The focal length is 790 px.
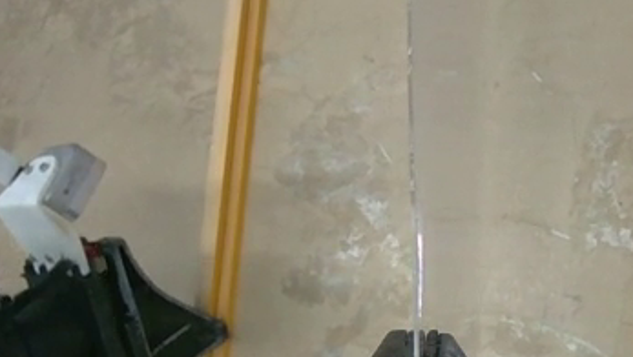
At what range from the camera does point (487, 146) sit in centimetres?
49.0

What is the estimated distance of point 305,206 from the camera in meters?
0.566

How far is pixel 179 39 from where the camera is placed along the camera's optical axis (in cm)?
66.4

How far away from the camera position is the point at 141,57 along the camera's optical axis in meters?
0.688

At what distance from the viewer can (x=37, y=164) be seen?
49.0cm

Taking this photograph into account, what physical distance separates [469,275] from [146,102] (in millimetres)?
324

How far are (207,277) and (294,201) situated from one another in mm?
90

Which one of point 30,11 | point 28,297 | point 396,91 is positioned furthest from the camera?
point 30,11

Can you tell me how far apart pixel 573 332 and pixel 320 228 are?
0.631 ft

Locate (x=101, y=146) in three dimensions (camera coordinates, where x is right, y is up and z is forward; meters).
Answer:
(-0.177, 0.026, 0.699)

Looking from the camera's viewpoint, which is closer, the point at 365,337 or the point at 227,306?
the point at 365,337

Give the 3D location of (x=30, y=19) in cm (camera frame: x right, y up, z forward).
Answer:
(-26.1, 14.7, 78.4)

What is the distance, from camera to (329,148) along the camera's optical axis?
56.1 centimetres

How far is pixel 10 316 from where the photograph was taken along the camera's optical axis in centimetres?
47.0

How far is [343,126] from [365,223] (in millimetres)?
71

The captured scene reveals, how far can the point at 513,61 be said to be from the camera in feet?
1.602

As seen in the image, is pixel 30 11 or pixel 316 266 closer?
pixel 316 266

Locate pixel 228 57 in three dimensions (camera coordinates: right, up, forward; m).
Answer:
(-0.063, 0.090, 0.613)

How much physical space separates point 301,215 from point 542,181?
179 mm

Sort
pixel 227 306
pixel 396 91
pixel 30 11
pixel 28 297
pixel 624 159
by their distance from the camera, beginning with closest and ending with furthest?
1. pixel 624 159
2. pixel 28 297
3. pixel 396 91
4. pixel 227 306
5. pixel 30 11

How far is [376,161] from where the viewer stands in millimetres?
537

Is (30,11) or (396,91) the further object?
(30,11)

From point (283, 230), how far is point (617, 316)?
0.244 m
